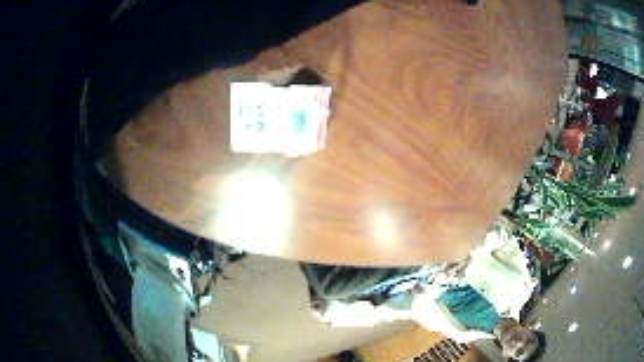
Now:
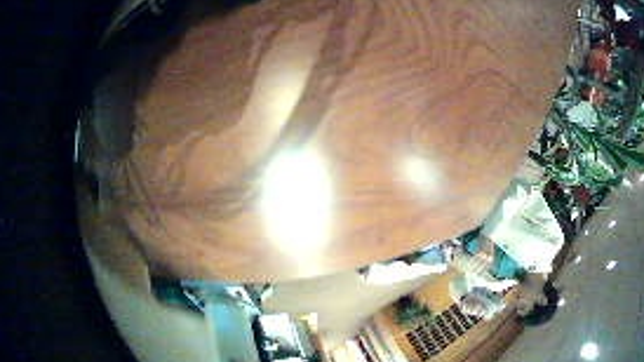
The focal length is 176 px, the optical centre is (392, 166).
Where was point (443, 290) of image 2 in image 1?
[393, 348]
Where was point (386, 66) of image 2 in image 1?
[465, 51]
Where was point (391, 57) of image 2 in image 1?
[469, 47]
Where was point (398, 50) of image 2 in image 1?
[473, 46]
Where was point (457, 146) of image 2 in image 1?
[481, 145]
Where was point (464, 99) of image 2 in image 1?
[494, 105]
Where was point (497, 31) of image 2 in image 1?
[518, 67]
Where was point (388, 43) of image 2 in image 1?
[470, 38]
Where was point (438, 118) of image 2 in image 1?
[479, 109]
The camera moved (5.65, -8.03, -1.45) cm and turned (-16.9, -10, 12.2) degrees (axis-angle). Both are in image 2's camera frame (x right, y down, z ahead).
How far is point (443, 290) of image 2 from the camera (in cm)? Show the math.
Match in image 1: (393, 348)
Lens distortion: too large to triangulate
Depth by eye ~ 395.4 cm
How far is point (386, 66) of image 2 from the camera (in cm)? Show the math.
Match in image 1: (465, 51)
Lens distortion: too large to triangulate
Depth by eye ~ 9.3 cm
